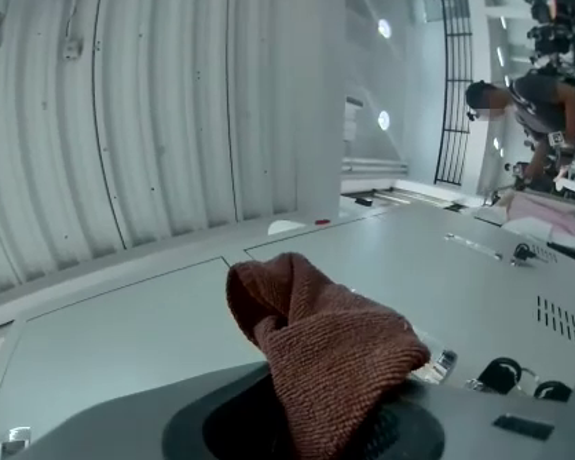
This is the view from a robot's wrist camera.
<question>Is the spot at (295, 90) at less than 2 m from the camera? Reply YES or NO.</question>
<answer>YES</answer>
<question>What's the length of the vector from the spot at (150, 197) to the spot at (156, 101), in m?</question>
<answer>0.53 m</answer>
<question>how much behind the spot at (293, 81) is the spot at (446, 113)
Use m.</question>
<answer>3.28 m</answer>
